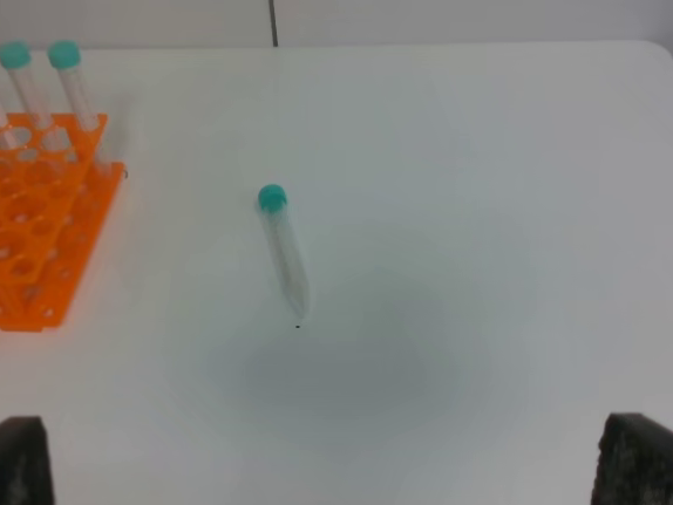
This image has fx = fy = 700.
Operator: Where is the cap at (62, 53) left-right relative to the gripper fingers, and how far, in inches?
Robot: 6.4 left
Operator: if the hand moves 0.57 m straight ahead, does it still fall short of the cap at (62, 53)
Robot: no
